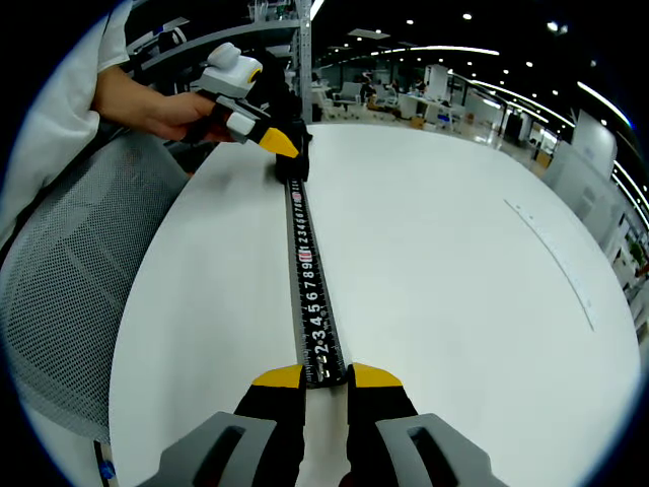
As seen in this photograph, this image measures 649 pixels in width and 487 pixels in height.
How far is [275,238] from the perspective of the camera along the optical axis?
209mm

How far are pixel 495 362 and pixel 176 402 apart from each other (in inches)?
9.17

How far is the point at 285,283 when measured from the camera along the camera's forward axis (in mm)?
170

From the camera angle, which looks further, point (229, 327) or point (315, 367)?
point (229, 327)

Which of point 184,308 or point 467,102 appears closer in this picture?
point 184,308

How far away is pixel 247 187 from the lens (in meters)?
0.29

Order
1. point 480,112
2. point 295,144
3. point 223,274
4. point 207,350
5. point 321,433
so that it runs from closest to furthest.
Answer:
point 321,433
point 207,350
point 223,274
point 295,144
point 480,112

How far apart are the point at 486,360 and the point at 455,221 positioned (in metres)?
0.17

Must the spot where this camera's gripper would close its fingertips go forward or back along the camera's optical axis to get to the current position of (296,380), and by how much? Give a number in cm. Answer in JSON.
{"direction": "back", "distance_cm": 4.0}

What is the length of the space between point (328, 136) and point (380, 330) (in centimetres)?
47.7

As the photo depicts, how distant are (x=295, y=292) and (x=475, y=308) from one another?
15.0 centimetres

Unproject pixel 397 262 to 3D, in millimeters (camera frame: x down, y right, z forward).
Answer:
(4, 61, 182)

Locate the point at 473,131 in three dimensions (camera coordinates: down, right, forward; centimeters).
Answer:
(-290.4, 334.7, 345.0)

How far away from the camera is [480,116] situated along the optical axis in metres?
3.46

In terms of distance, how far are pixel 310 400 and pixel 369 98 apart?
5.56 metres

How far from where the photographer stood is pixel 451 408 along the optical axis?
0.318ft

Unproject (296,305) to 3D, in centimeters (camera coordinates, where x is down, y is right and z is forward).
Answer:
(3.6, -2.3, 15.8)

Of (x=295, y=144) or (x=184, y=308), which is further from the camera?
(x=295, y=144)

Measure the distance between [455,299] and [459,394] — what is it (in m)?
0.08

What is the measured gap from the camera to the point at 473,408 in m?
0.09

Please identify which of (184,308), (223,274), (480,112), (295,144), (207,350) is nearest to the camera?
(207,350)

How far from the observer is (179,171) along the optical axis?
0.32 metres

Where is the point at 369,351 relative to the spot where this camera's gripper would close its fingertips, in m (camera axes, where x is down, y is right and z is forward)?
(0.000, 0.024, 0.004)

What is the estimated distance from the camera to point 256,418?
55 mm

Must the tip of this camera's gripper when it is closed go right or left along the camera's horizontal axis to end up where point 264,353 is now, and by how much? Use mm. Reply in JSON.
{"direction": "left", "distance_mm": 45}

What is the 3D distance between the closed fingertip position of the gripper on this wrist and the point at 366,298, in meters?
0.05

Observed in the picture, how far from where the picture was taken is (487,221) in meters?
0.23
